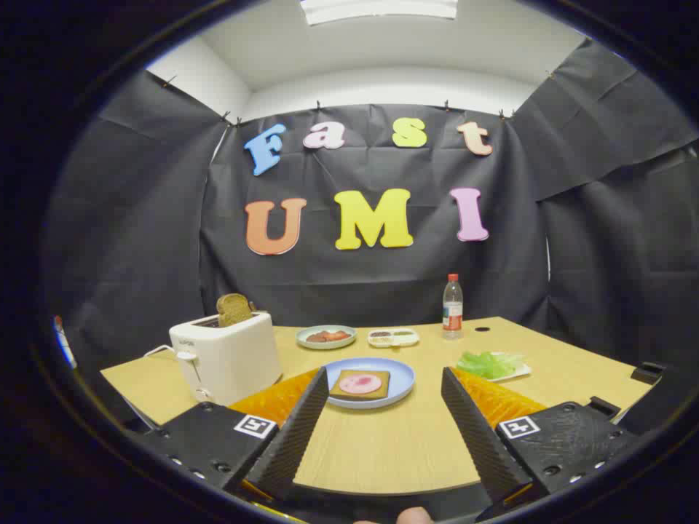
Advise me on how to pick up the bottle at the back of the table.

Grip it gently around the middle, keeping it upright.

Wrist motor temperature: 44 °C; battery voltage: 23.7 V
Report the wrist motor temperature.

44 °C

Compute the depth of the white tray at pixel (518, 372) in camera coordinates. Roughly is fine.

32 cm

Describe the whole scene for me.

A two-jawed gripper reaches over a light wooden table set with food, including bread in a toaster, a slice topped with something pink on a plate, and some green leaves. A bottle and a few other dishes sit further back. Dark cloth surrounds the table, with colorful letters on it spelling "Fast UMI".

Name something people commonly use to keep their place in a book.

A bookmark

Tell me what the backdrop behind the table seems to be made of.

It seems to be made of black fabric, with visible creases and folds.

Straight-line distance, the leafy greens at pixel (486, 363) to the white toaster at pixel (224, 356)? Roughly is fine.

48 cm

